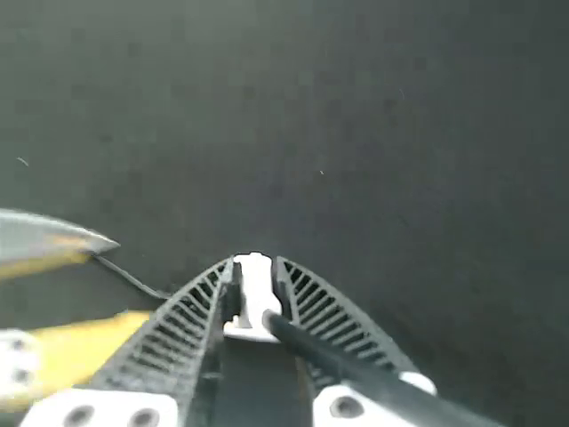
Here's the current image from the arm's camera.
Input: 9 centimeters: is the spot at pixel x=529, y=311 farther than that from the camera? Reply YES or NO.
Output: YES
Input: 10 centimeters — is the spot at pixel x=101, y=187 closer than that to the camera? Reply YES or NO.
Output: NO
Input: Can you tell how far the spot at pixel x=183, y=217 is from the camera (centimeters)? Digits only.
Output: 26.2
